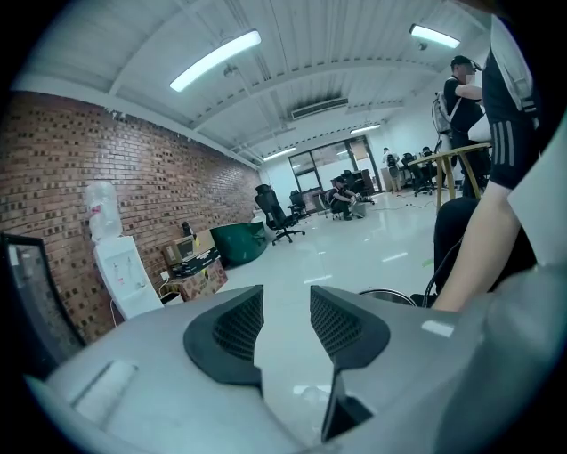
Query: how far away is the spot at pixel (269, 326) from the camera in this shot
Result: 0.74 meters
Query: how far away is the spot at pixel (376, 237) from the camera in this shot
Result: 1.42 meters
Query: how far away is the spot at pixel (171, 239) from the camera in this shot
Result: 1.38 meters
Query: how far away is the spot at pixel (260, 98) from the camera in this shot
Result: 1.96 meters
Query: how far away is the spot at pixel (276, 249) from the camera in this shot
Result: 2.29 meters
